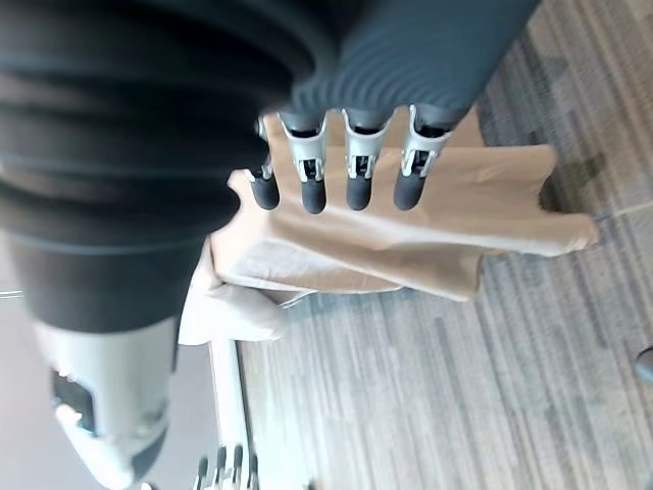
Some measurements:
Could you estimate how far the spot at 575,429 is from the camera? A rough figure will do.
Looks like 24 in.
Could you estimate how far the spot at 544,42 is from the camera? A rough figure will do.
Looks like 25 in.
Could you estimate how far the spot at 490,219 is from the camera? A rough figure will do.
Looks like 17 in.
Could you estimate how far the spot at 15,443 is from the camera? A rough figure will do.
Looks like 48 in.
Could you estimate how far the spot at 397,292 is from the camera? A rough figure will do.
Looks like 38 in.
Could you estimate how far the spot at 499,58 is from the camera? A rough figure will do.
Looks like 3 in.
